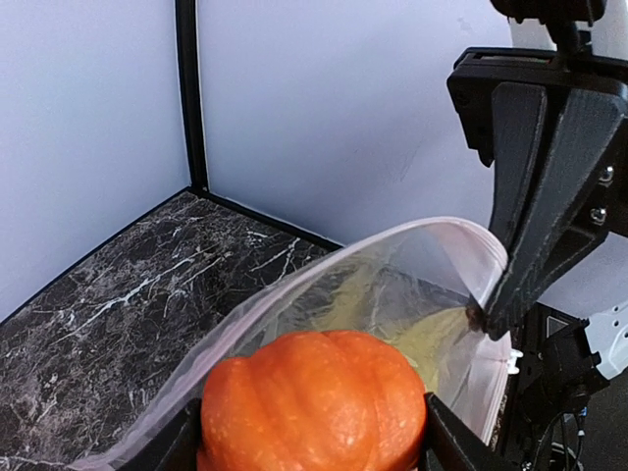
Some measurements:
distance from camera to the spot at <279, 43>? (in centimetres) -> 50.1
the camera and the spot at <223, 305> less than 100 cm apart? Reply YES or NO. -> YES
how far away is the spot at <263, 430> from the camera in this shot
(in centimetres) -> 6.7
